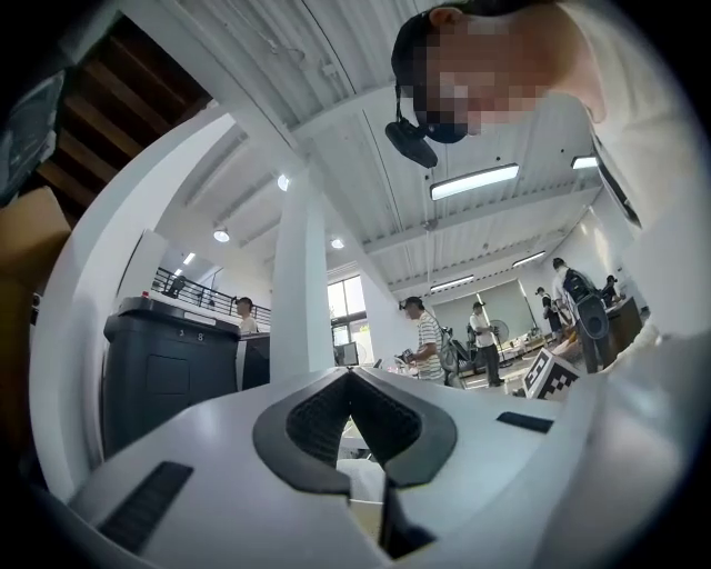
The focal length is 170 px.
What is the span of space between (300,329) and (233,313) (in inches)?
230.90

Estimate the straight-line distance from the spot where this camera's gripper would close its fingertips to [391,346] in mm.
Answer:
5803

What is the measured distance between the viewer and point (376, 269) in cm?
313.2

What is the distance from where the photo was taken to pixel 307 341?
66.8 cm

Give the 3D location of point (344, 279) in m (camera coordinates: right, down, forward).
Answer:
(-0.321, -0.160, 6.810)

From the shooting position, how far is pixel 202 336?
1.711 feet

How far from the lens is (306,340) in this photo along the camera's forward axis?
0.671 meters

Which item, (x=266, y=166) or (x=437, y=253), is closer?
(x=437, y=253)

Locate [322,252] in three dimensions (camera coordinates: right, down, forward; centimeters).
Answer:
(-19.3, -19.7, 105.9)

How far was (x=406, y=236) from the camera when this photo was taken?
254.2 cm

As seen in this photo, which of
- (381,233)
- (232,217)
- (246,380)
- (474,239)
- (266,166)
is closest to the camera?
(246,380)

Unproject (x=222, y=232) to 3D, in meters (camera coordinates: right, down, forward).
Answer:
(-4.164, -1.625, 4.471)

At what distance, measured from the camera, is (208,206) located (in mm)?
4280

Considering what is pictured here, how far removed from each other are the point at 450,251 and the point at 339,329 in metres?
4.683

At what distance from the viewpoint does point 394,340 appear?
212.39 inches

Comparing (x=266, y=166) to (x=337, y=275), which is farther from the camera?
(x=337, y=275)

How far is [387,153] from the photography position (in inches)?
58.41

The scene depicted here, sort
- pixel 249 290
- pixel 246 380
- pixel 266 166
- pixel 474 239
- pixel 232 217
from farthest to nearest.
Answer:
pixel 249 290 → pixel 232 217 → pixel 266 166 → pixel 474 239 → pixel 246 380

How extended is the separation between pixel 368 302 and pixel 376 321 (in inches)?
29.67

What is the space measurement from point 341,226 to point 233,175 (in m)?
4.463

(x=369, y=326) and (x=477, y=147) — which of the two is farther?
(x=369, y=326)

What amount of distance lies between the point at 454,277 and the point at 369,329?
129.55 inches

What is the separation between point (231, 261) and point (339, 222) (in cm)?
556.7

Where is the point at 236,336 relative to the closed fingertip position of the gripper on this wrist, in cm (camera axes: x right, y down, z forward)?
(-55.2, 19.3, 56.2)

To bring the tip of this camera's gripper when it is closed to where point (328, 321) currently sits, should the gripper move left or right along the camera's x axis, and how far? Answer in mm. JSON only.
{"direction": "left", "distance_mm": 137}

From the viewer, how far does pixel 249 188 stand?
4.257 metres

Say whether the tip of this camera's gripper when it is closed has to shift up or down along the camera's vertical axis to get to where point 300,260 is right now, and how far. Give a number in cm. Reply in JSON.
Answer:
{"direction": "up", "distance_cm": 17.4}
